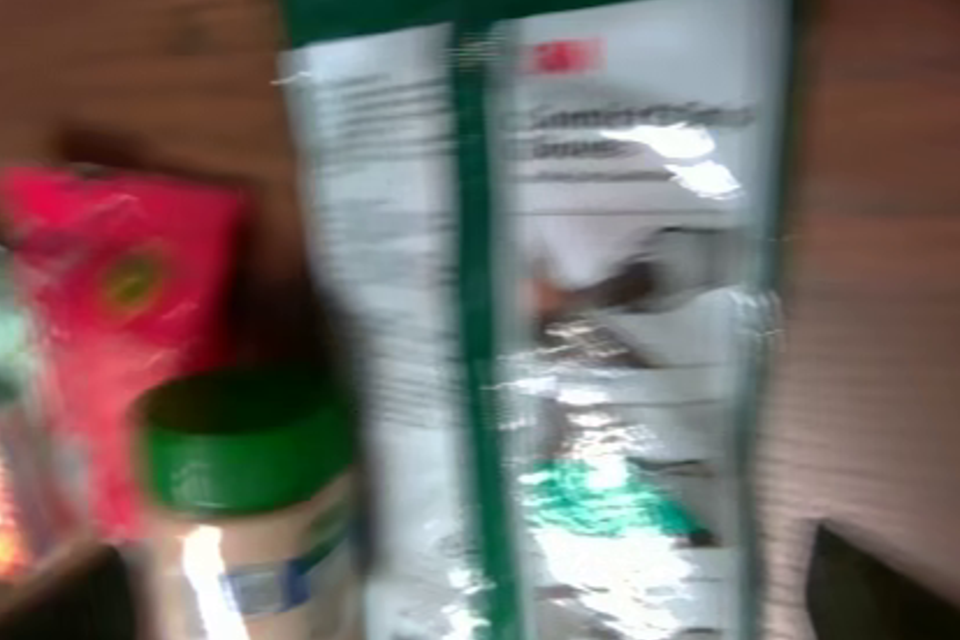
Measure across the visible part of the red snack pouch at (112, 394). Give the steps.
Real size ≈ 14.1 cm
Endpoints: (106, 534), (124, 173)
Size in the image = √((124 − 106)² + (534 − 173)²) = 361 px
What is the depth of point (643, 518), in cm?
19.5
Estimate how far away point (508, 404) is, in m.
0.20
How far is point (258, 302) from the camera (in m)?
0.27
